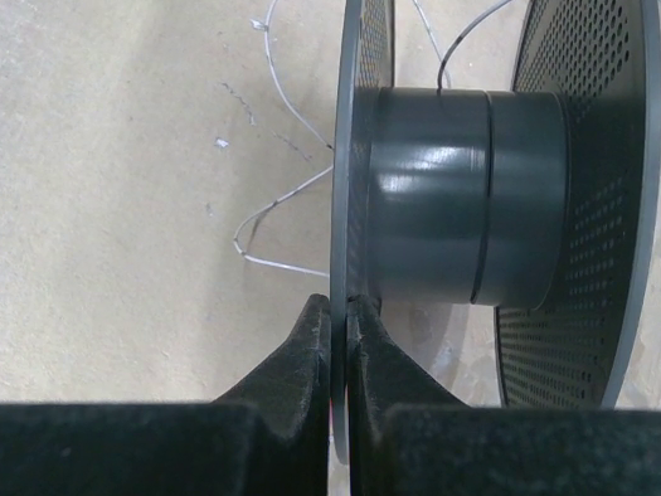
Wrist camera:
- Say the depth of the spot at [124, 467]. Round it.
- 3 cm.
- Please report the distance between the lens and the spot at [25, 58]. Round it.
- 27 cm.
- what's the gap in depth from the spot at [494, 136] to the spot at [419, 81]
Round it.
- 16 cm.
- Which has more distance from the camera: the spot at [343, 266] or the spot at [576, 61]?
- The spot at [576, 61].
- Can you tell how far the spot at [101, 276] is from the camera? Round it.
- 27 cm.
